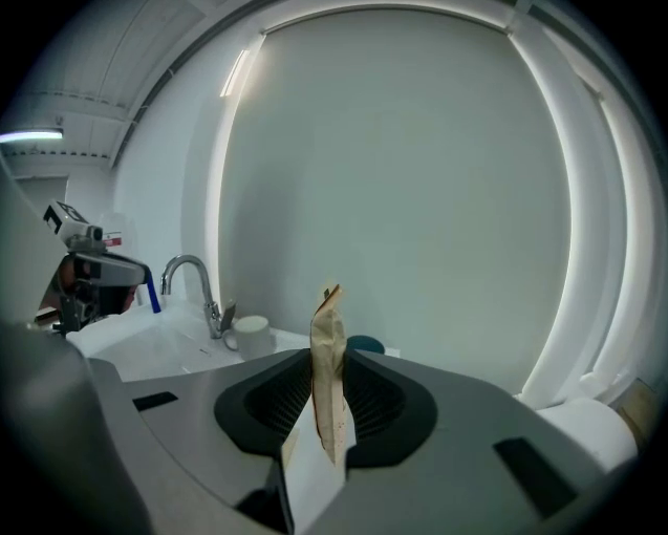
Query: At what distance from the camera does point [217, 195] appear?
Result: Point [217, 195] sits 55.4 cm from the camera.
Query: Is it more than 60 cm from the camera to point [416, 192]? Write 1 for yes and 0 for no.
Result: 0
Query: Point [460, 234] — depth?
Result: From the viewpoint of this photo, point [460, 234] is 37.0 cm away.
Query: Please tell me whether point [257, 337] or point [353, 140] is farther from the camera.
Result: Of point [257, 337] and point [353, 140], the more remote from the camera is point [353, 140].
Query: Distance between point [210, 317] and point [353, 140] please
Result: From point [210, 317] to point [353, 140] it is 67.4 cm.
